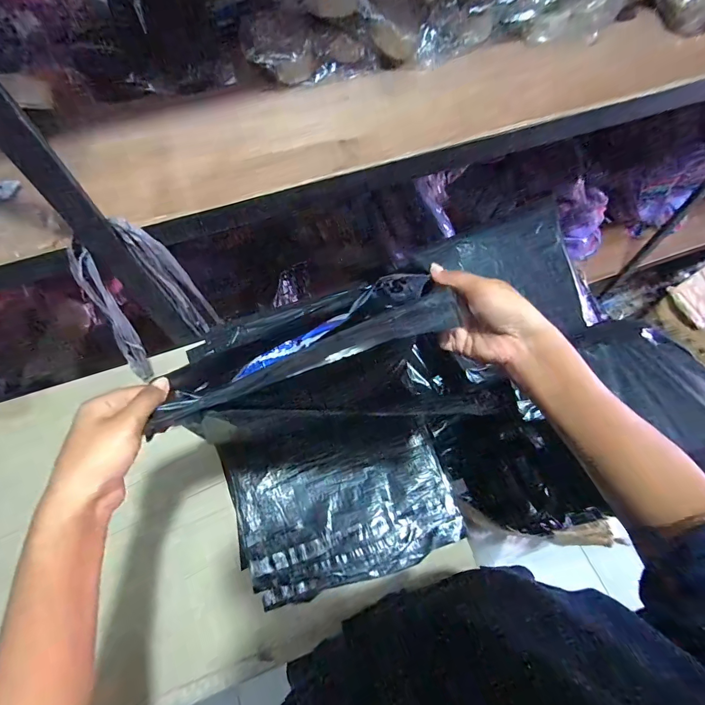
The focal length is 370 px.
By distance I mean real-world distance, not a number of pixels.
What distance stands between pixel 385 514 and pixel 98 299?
0.488 metres

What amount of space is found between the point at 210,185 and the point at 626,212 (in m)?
1.172

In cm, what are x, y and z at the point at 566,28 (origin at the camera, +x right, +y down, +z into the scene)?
(34.5, -52.1, 59.6)

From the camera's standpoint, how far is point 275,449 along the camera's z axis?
1.881ft

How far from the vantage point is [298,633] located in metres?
0.481

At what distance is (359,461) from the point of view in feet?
1.865

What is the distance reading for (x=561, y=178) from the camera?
92.6 centimetres

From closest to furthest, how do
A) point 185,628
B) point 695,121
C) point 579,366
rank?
point 579,366 < point 185,628 < point 695,121

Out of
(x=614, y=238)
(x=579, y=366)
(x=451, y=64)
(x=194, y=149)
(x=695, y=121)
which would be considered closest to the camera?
(x=579, y=366)

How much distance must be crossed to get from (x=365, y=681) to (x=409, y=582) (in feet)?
0.390

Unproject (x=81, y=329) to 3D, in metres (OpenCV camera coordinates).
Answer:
(-0.722, -0.061, 0.989)

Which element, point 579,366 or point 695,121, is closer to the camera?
point 579,366

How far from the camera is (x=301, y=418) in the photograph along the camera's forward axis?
59.0 centimetres

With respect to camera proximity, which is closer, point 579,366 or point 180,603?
point 579,366

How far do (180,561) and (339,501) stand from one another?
225 millimetres

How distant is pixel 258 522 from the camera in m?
0.532

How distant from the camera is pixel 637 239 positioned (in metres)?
1.107

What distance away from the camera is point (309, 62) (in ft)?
1.828

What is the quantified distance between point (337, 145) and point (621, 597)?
3.899 feet

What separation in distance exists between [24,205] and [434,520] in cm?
69.1

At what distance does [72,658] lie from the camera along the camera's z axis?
24.9cm

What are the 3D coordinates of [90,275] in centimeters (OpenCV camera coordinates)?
(-32.8, -9.7, 46.3)

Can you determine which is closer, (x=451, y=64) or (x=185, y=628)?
(x=185, y=628)
